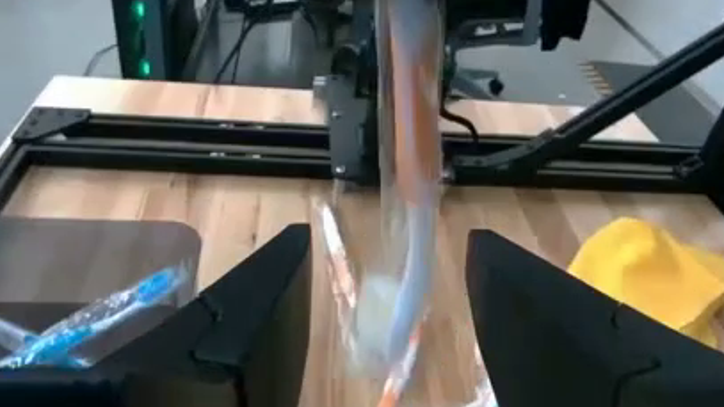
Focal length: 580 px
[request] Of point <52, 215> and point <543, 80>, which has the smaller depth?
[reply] Point <52, 215>, by the look of it.
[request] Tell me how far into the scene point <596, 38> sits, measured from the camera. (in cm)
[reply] 331.6 centimeters.
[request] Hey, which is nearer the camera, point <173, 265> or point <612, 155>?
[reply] Looks like point <173, 265>.
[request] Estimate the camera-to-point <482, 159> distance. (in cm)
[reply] Point <482, 159> sits about 61.4 centimeters away.
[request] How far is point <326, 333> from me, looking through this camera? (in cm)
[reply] About 45.1 centimeters.
